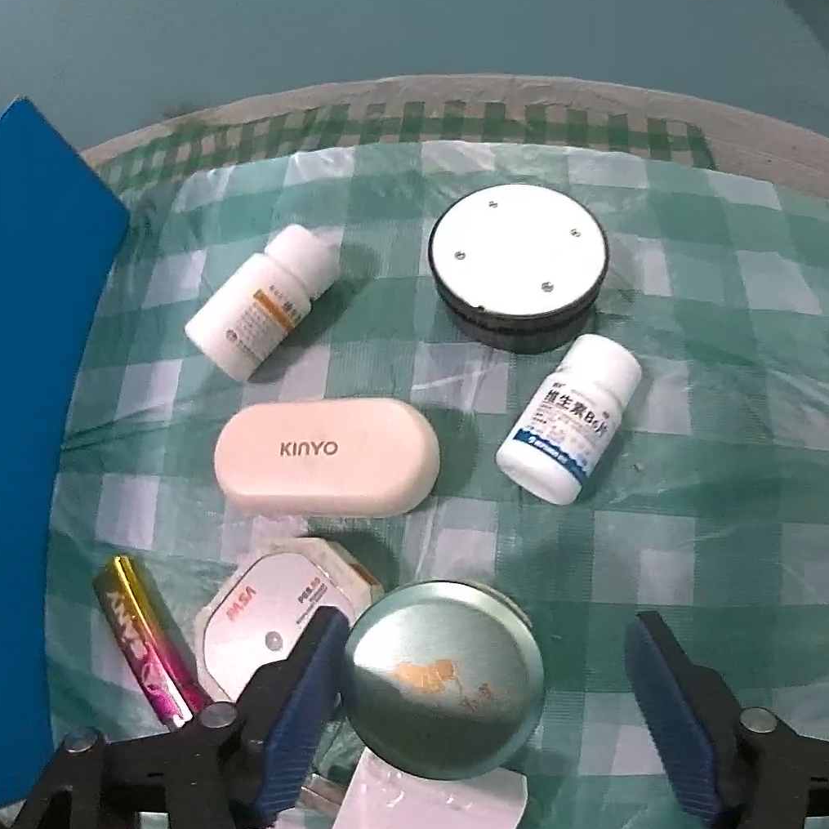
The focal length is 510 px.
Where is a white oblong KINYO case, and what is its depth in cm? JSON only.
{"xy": [329, 456], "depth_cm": 14.4}
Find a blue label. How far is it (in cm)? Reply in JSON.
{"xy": [570, 420], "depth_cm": 14.2}
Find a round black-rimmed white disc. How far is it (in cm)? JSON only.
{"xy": [519, 260], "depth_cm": 15.1}
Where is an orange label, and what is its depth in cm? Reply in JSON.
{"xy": [264, 301], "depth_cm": 15.4}
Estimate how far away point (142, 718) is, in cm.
15.6
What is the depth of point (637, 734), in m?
0.15
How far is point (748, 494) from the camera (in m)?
0.16
